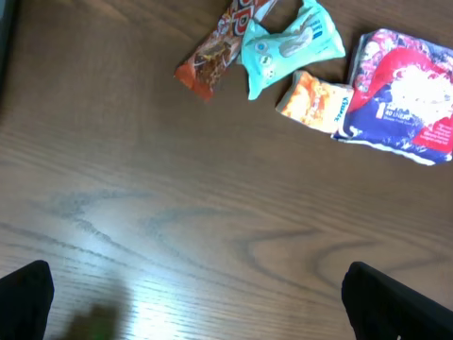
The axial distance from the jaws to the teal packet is 26.9 cm.
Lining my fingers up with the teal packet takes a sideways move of 8.2 cm right.
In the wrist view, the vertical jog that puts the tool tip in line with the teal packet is 4.2 cm up.
